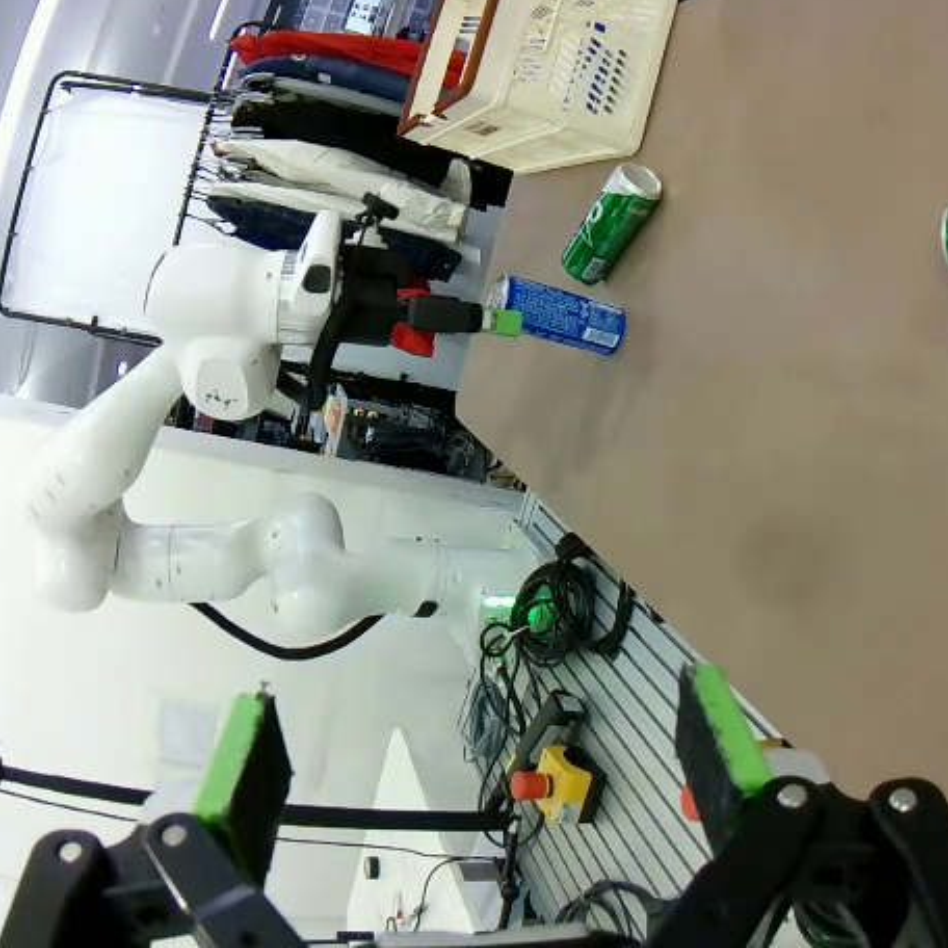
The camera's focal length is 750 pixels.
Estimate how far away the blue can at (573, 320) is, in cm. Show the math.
True size ~ 13.4 cm
Opposite edges: (492, 296), (621, 334)
Size in pixels = sqrt((621 - 492)**2 + (334 - 296)**2) = 134 px
Depth = focal length * true size / size in pixels = 750 * 13.4 / 134 = 75.0 cm
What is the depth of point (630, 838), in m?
0.78
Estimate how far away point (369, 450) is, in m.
3.95
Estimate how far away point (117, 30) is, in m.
3.62
